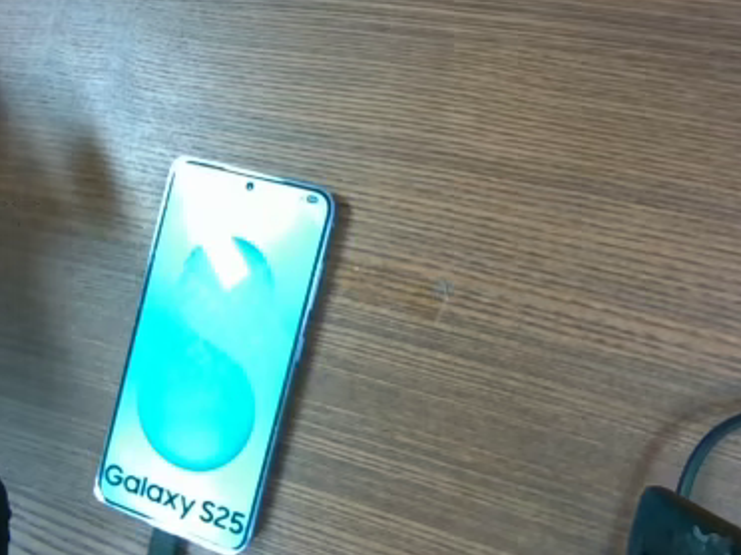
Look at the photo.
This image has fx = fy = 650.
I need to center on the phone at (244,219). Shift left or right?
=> left
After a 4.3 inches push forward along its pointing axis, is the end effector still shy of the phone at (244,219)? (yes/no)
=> yes
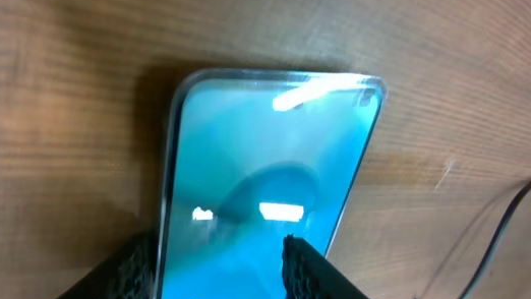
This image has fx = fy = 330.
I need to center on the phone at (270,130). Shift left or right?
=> right
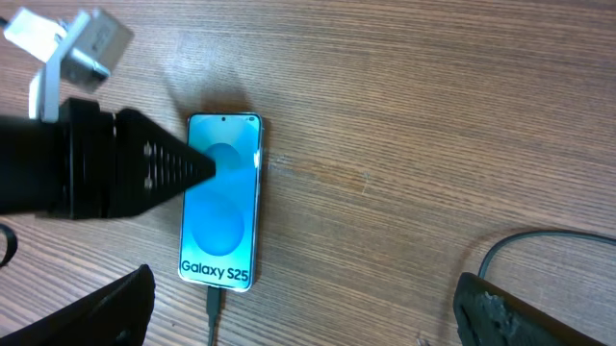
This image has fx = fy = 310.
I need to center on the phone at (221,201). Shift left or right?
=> left
